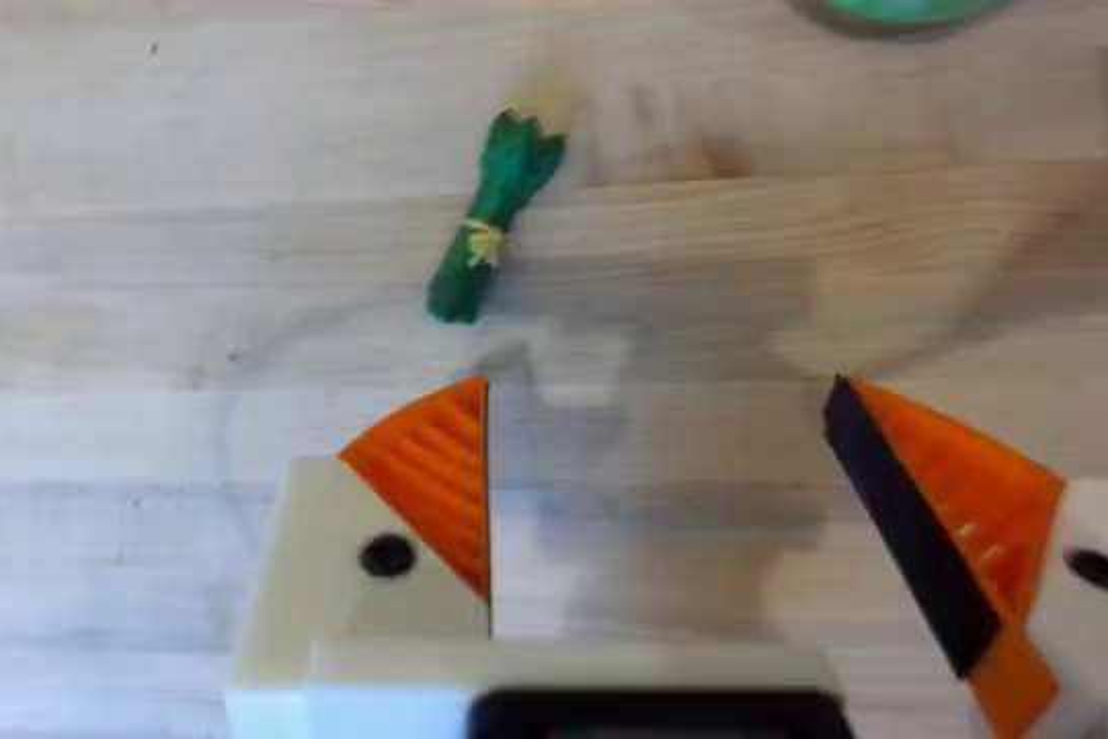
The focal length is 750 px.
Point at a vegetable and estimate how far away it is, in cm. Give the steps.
Location: (493, 218)
Edge pixels: (438, 320), (538, 120)
Span in the image = sqrt((538 - 438)**2 + (320 - 120)**2) = 224 px
Real span ~ 9.7 cm
Distance = focal length * real span / span in the image = 750 * 9.7 / 224 = 32.5 cm
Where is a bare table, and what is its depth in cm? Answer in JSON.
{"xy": [81, 245], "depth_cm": 37.6}
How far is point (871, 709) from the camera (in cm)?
33.9
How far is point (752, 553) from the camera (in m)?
0.34
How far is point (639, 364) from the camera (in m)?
0.34
